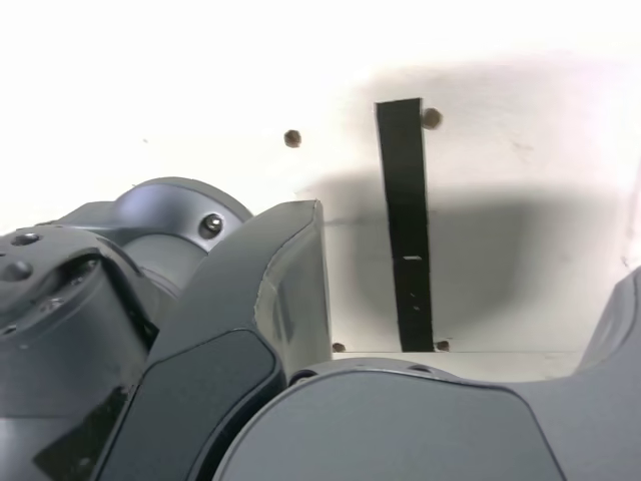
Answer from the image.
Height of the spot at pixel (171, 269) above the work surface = 1.9 inches
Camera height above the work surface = 7.2 inches
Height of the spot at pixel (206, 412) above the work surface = 5.7 inches
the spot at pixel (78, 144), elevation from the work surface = 0.0 inches
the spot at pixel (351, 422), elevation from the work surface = 5.8 inches
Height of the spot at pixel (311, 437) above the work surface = 5.9 inches
